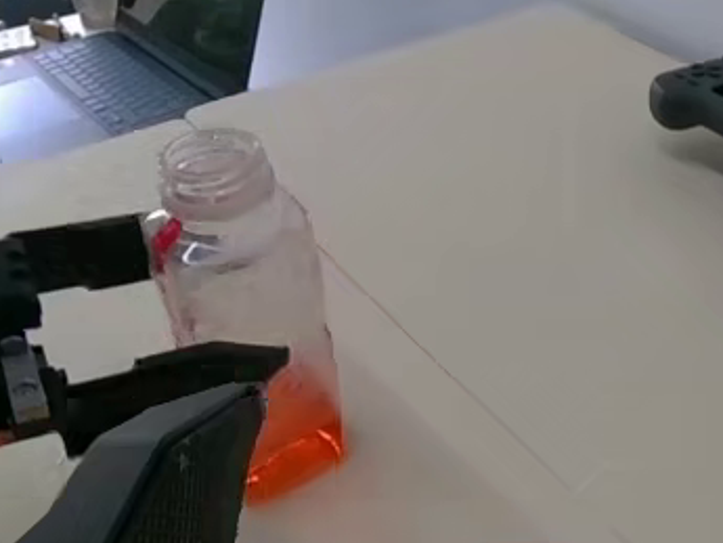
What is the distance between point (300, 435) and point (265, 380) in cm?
5.8

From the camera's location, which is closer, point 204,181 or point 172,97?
point 204,181

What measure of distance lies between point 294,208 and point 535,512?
166mm

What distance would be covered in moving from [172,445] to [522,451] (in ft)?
1.03

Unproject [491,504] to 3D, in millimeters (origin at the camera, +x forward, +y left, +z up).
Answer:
(349, -56, -101)

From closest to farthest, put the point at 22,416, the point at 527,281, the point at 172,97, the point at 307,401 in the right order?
the point at 22,416 < the point at 307,401 < the point at 527,281 < the point at 172,97

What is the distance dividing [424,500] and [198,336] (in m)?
0.13

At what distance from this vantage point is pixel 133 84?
106.2 centimetres

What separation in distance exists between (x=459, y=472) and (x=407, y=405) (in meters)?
0.05

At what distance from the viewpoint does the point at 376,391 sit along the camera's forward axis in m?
0.41

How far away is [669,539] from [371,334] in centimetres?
18.7

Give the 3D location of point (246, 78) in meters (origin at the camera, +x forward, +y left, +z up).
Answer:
(0.968, 0.127, 0.215)

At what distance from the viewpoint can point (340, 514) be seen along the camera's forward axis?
35.2cm

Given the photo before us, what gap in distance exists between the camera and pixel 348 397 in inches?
16.03

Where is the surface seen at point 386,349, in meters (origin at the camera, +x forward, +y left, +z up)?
(0.434, -0.014, -0.041)

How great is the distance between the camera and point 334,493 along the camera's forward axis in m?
0.36

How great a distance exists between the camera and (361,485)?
1.194 ft

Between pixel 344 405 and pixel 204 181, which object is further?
pixel 344 405

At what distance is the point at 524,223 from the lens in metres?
0.52

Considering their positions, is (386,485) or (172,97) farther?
(172,97)

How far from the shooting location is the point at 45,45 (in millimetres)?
1194

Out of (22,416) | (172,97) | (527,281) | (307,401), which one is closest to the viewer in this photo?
(22,416)

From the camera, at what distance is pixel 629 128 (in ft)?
2.00
